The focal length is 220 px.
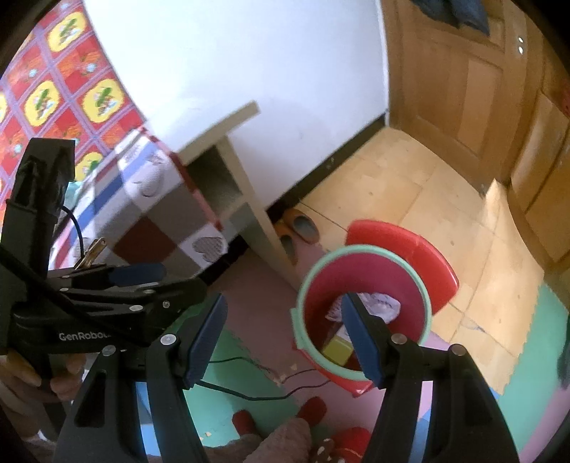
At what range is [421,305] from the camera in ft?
1.10

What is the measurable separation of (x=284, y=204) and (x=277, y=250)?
0.55 metres

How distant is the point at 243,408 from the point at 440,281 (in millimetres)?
836

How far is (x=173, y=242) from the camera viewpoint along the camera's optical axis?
0.30 metres

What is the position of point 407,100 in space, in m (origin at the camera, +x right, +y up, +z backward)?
(0.798, 0.909, -1.068)

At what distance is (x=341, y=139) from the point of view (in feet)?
3.73

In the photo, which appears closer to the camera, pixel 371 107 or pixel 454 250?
pixel 454 250

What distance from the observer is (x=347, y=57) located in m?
0.79

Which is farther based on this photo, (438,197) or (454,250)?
(438,197)

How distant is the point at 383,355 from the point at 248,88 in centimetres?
81.3

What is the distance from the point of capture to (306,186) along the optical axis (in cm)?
113.5

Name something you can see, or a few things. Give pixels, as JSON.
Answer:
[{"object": "black cable", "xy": [250, 398]}, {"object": "floor mats", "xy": [527, 359]}]

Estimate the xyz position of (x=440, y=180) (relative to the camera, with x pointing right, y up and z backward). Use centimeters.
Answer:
(90.0, 34.2, -101.4)

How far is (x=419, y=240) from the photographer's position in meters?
0.38

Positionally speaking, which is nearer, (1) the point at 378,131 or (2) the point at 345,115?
(2) the point at 345,115

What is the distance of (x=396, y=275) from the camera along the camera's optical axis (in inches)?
15.85

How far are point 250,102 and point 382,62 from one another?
1348 mm

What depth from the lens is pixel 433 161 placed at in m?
1.10
